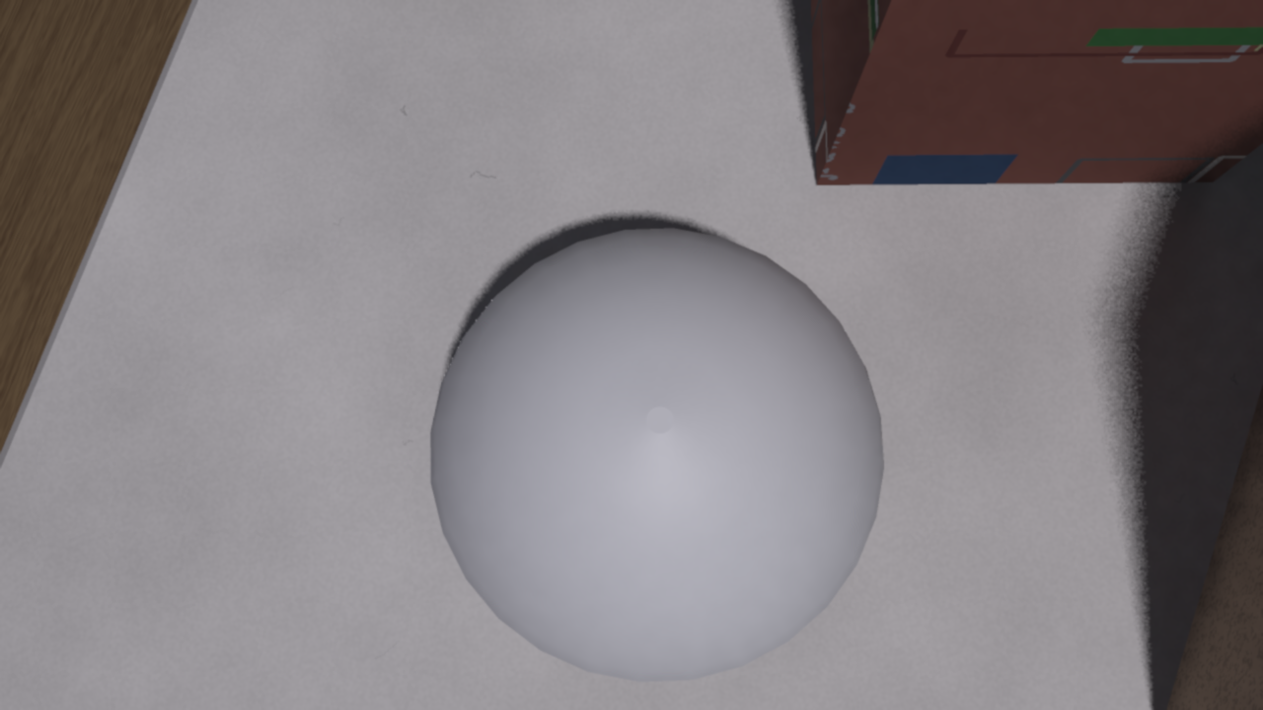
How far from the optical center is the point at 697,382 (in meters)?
0.184

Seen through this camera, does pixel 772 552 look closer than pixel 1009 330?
Yes

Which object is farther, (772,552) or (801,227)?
(801,227)

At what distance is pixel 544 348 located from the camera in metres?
0.190

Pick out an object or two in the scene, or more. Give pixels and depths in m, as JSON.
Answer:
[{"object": "ball", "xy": [656, 455], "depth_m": 0.182}]

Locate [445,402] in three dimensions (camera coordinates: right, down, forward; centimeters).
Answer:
(-2.6, 0.7, 20.3)

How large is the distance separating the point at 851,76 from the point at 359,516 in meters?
0.110

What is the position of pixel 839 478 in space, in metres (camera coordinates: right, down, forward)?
(0.028, 0.016, 0.192)

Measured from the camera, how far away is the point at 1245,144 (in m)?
0.237

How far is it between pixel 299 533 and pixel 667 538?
0.290 feet

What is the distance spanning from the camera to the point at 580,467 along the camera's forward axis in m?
0.184

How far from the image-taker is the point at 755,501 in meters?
0.184

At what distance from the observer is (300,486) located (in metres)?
0.248

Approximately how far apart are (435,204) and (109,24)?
42.44 inches

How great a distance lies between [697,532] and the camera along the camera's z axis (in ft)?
0.601

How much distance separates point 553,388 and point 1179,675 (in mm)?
125

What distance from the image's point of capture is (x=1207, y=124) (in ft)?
0.747

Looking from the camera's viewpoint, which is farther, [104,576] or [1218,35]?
[104,576]
